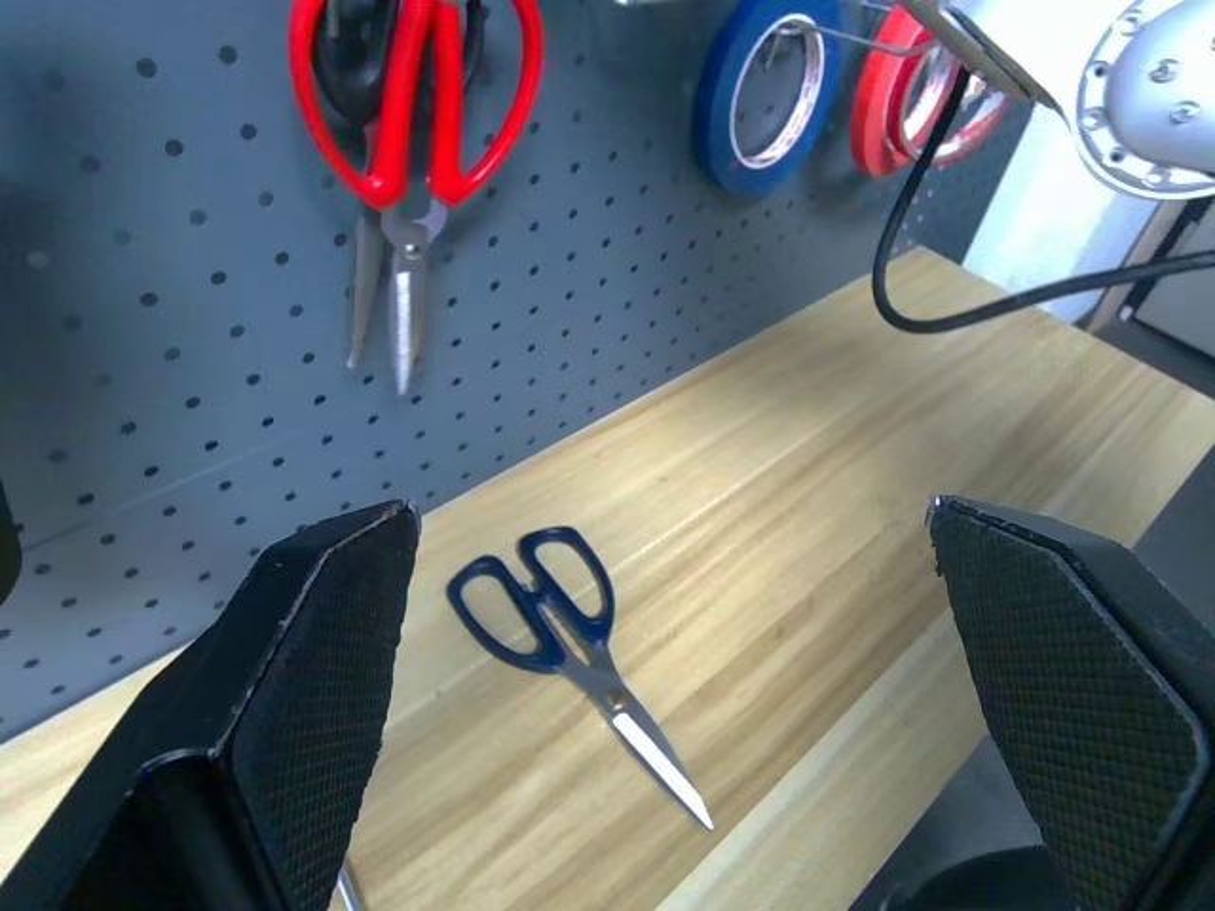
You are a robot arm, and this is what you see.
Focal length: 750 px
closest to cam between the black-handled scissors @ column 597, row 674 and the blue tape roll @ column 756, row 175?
Closer: the black-handled scissors
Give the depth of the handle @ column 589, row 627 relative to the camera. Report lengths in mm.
Approximately 385 mm.
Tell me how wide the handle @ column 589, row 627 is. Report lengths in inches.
I'd put it at 1.5 in.
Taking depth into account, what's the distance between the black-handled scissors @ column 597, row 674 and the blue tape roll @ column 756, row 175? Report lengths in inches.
roughly 11.5 in
